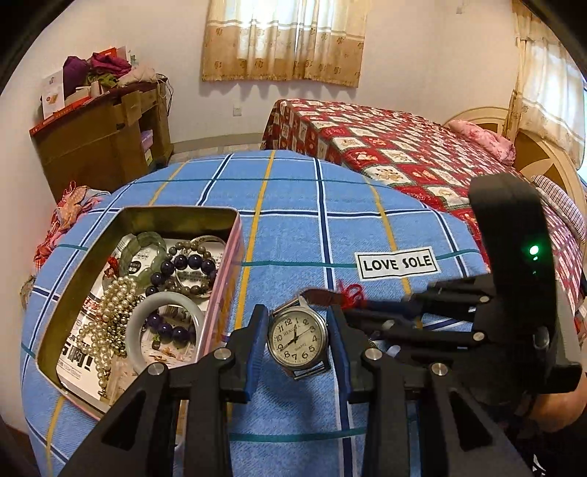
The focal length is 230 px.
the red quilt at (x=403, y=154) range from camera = 51.2 centimeters
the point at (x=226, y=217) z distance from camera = 20.4 centimeters
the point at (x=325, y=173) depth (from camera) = 34.3 centimeters
